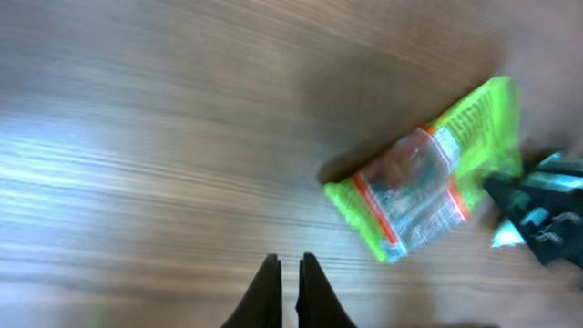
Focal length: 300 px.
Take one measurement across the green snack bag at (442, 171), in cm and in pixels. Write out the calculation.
Real size ~ 19.1 cm
Edges: (354, 228), (517, 124)
Apparent size = sqrt((517 - 354)**2 + (228 - 124)**2) = 193 px
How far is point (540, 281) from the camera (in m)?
0.479
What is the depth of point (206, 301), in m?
0.282
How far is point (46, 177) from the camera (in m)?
0.186
